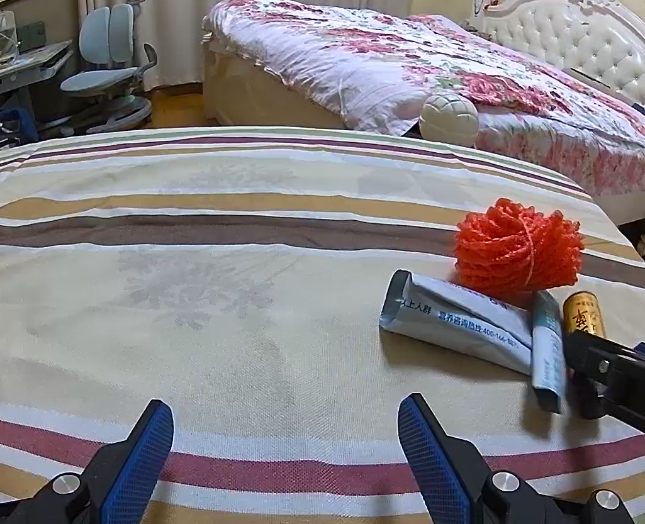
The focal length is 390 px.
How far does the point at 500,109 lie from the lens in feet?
2.06

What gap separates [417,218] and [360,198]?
4.1 cm

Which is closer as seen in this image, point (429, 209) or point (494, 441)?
point (494, 441)

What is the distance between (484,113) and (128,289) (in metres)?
0.64

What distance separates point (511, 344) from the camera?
0.516ft

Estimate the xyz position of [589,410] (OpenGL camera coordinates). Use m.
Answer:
(0.129, -0.064, -0.141)

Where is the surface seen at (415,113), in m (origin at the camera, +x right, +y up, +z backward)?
(0.147, 0.232, -0.559)

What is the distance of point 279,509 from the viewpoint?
0.352 ft

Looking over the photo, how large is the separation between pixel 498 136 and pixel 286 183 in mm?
516

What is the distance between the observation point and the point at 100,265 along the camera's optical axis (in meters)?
0.19

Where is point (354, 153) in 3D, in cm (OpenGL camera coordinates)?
(2.8, 9.3, -32.2)

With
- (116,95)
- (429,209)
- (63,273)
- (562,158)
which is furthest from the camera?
(116,95)

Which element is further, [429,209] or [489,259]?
[429,209]

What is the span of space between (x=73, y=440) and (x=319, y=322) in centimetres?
11.8

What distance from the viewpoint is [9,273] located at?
0.577ft

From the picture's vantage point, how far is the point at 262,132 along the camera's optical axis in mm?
345

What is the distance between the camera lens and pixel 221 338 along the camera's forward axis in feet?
0.53

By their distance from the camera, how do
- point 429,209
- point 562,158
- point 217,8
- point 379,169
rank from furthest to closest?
point 217,8
point 562,158
point 379,169
point 429,209

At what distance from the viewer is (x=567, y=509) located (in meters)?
0.07

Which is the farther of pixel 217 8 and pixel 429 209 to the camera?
pixel 217 8

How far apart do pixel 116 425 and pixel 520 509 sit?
0.14 metres

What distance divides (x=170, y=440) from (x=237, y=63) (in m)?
1.46

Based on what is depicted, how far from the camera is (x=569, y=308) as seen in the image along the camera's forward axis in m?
0.18
